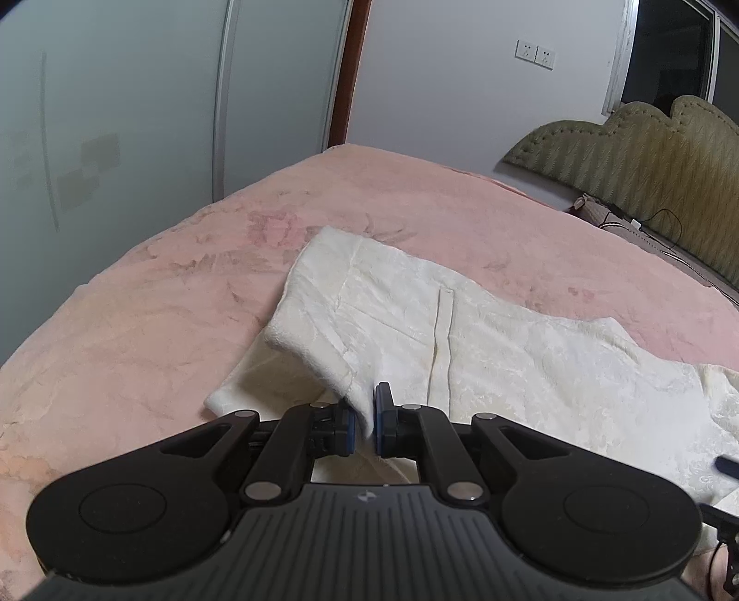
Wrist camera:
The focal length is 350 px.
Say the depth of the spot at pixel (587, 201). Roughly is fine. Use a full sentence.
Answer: Measured from the camera, the spot at pixel (587, 201) is 123 centimetres away.
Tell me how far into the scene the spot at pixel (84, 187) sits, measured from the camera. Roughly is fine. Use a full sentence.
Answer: Seen from the camera, the spot at pixel (84, 187) lies at a depth of 48 centimetres.
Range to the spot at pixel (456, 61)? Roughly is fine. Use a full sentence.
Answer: Judging by eye, the spot at pixel (456, 61) is 125 centimetres from the camera.
